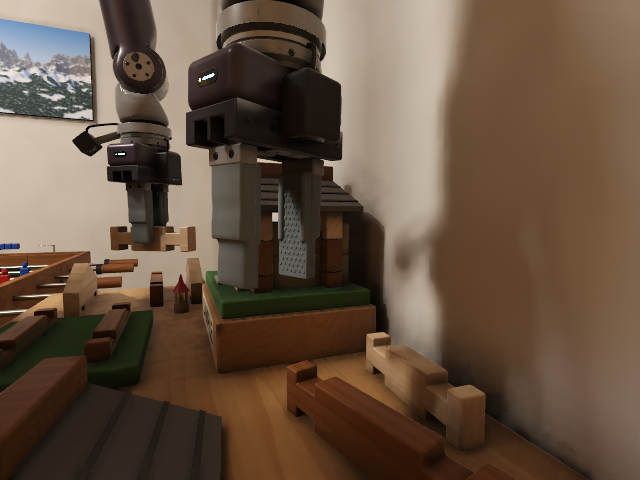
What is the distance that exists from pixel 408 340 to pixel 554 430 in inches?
6.00

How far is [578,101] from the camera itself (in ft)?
0.67

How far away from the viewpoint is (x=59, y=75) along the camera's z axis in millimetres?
1637

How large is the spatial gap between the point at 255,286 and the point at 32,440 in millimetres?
124

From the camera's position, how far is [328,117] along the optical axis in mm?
208

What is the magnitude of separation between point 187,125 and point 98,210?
1836mm

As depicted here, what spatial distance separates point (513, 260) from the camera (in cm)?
24.7

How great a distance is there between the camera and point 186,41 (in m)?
1.84

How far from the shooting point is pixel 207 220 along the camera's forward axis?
1.94m

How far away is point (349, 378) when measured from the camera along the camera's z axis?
12.82 inches

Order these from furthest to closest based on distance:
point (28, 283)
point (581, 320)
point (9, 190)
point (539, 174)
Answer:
point (9, 190) > point (28, 283) > point (539, 174) > point (581, 320)

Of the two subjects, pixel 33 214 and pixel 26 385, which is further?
pixel 33 214

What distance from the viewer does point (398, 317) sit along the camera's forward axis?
379 millimetres

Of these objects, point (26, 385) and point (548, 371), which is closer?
point (26, 385)

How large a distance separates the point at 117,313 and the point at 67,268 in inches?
40.19

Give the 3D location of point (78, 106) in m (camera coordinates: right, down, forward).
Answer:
(-1.132, -0.626, 1.672)

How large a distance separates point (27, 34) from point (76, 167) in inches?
23.43

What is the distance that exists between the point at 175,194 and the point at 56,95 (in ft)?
2.17

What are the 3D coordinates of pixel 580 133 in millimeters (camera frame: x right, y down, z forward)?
(149, -61, 205)

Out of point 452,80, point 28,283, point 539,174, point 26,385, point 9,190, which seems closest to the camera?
point 26,385

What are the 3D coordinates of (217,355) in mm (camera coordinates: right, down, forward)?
(-95, 107, 331)

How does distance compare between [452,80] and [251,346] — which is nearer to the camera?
[452,80]

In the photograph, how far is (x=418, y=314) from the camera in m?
0.35
